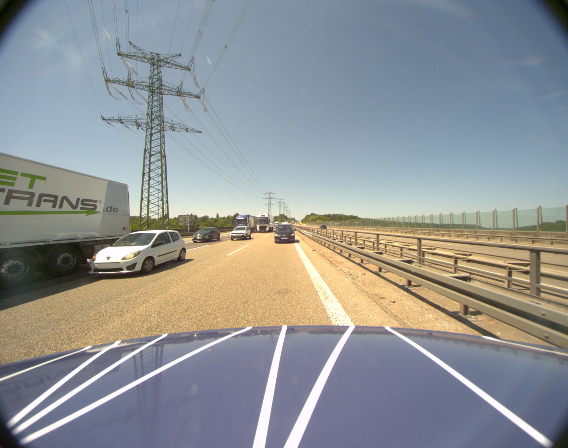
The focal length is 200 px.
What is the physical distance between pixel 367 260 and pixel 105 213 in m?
9.99

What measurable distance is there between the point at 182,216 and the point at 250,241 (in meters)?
19.3

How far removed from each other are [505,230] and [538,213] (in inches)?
133

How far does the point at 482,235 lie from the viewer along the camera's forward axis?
915 inches

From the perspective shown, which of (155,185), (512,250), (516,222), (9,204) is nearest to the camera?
(9,204)

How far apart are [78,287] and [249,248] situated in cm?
937

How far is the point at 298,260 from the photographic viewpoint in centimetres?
915

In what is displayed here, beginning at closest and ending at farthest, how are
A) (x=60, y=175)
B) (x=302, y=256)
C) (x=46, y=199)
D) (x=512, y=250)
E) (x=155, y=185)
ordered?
(x=46, y=199), (x=60, y=175), (x=302, y=256), (x=512, y=250), (x=155, y=185)

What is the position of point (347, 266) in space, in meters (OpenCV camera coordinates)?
(2.26, 1.47, 7.29)

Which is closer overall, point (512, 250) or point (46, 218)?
point (46, 218)

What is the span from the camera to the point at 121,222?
9.02 metres

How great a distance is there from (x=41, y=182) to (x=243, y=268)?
22.0 feet

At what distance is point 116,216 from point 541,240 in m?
31.7

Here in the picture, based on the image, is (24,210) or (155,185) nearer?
(24,210)

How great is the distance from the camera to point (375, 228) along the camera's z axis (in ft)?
169

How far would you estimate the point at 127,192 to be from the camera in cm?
940

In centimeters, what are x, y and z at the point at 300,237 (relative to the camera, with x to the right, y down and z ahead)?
(186, 137, 2431)

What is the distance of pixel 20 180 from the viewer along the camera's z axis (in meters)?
5.61

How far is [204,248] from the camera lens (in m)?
15.4

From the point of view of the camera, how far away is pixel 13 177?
5446mm

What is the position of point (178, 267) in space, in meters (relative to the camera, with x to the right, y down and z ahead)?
(-4.49, 1.74, 8.35)

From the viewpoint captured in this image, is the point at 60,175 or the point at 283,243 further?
the point at 283,243

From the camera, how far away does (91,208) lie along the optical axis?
7.63 metres
